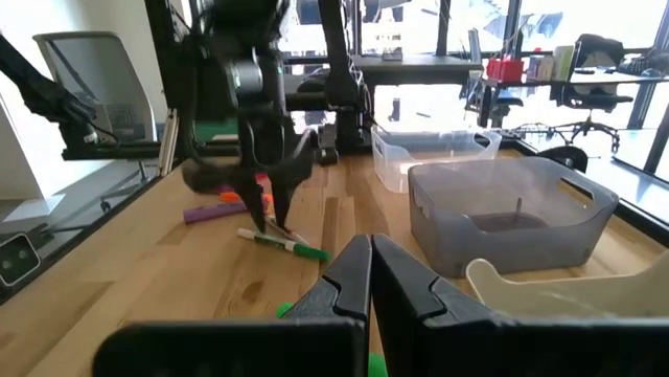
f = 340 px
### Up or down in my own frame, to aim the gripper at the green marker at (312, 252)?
down

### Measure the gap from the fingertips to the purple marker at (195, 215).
roughly 17.0 inches

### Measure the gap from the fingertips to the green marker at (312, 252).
roughly 11.9 inches

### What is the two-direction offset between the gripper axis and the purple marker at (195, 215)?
8.6 inches left, 5.8 inches down

